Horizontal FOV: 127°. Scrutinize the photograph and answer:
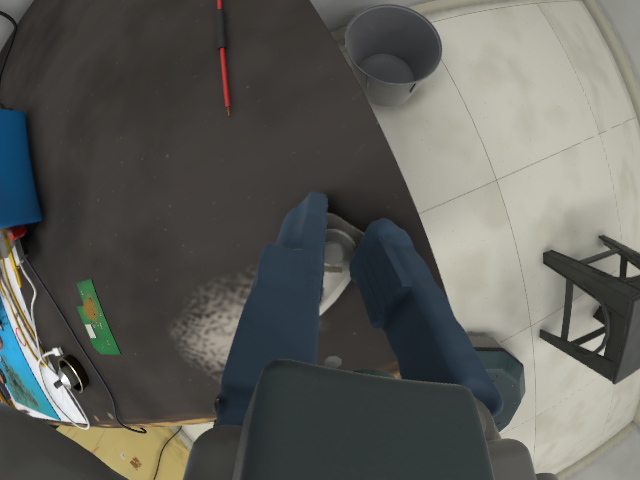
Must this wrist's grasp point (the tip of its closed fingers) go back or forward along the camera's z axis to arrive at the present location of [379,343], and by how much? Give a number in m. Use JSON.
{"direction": "forward", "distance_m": 0.022}

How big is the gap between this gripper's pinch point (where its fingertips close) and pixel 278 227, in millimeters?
29

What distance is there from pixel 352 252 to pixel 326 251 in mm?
14

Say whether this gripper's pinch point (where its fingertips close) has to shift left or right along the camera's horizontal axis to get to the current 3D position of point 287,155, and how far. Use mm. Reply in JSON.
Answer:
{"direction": "left", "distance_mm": 18}

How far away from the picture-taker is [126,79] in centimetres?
16.3

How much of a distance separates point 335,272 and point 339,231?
23mm

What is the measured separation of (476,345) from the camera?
816 mm

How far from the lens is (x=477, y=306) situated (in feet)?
2.991

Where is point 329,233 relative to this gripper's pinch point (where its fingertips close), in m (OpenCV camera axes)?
(0.005, 0.006, 0.002)

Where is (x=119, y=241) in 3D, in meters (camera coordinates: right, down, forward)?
(-0.156, 0.001, 0.186)

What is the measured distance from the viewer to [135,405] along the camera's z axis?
8.76 inches

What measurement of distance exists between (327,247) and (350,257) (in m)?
0.014

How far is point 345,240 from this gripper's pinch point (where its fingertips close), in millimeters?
17

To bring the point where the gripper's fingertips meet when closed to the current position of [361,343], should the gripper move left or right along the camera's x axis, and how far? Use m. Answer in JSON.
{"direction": "right", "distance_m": 0.027}

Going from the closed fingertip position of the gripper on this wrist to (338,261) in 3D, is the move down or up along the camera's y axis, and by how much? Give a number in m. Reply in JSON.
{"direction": "down", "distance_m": 0.020}

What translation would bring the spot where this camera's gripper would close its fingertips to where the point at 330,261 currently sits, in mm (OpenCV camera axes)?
(6, 21, 1)

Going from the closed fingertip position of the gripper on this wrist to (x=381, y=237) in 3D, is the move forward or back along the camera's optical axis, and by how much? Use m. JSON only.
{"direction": "back", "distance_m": 0.022}

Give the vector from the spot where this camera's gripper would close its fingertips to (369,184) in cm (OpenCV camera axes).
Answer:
(2.8, -2.2, 0.5)

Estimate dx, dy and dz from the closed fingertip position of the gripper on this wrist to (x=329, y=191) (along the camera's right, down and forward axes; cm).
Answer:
(0.5, -1.8, 0.9)

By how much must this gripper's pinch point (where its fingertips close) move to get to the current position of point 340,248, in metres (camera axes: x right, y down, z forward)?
(0.011, 0.014, -0.001)
